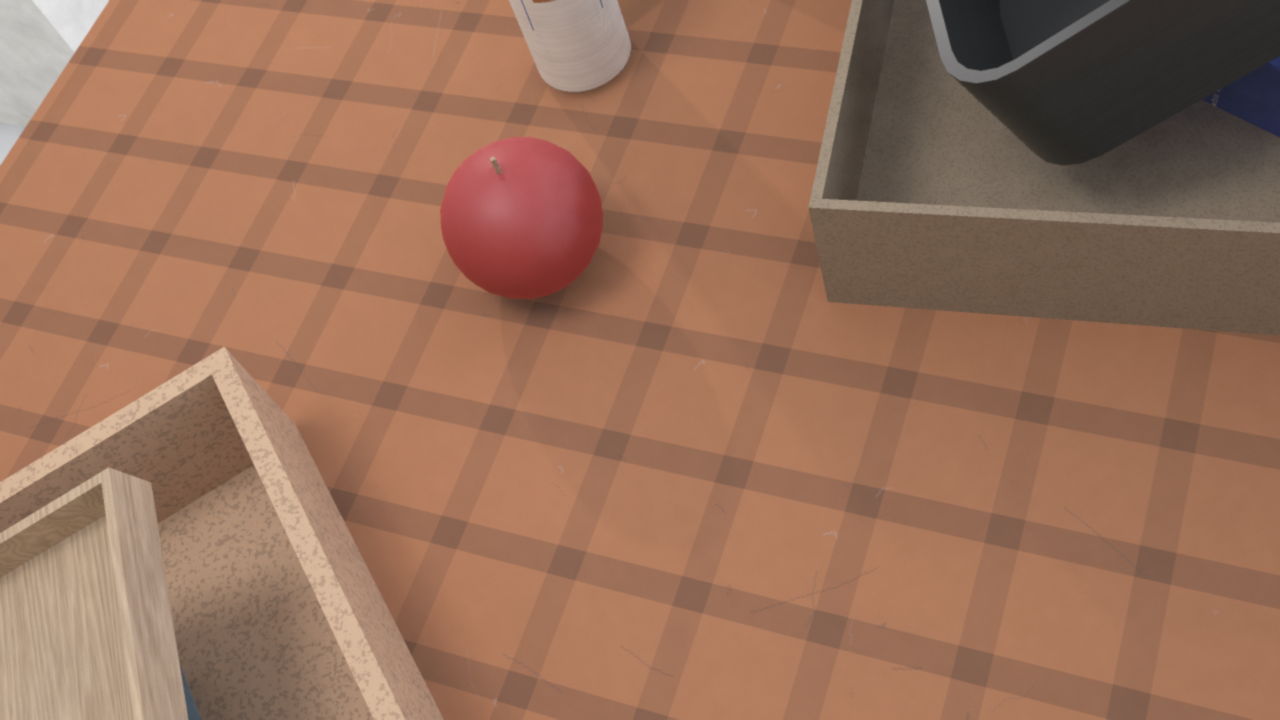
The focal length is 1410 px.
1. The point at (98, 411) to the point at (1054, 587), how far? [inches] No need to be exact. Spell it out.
Nineteen inches
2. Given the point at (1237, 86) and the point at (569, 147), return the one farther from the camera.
The point at (569, 147)
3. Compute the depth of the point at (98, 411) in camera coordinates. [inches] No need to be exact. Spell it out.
Twenty-nine inches
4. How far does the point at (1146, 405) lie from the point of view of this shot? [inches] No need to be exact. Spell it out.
Twenty-four inches
